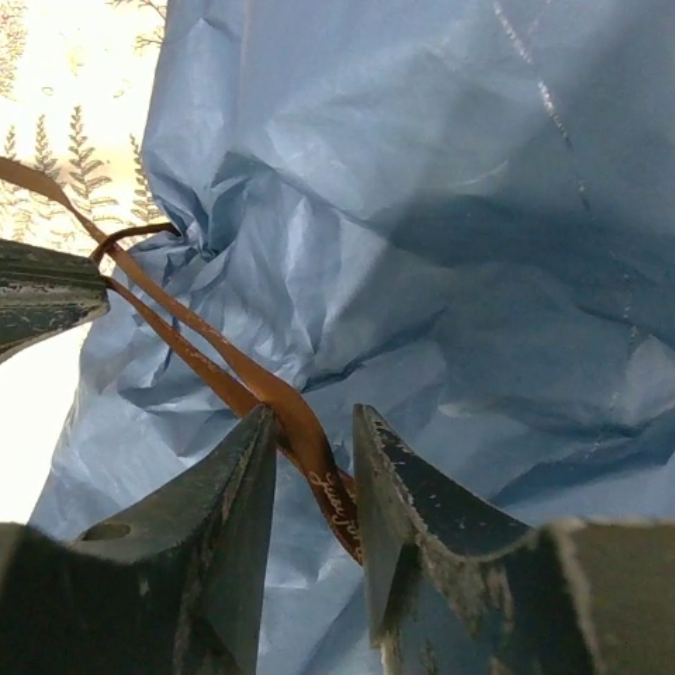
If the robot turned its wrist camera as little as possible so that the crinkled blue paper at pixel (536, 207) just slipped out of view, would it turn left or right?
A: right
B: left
B: left
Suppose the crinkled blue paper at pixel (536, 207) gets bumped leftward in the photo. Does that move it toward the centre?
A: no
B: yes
B: yes
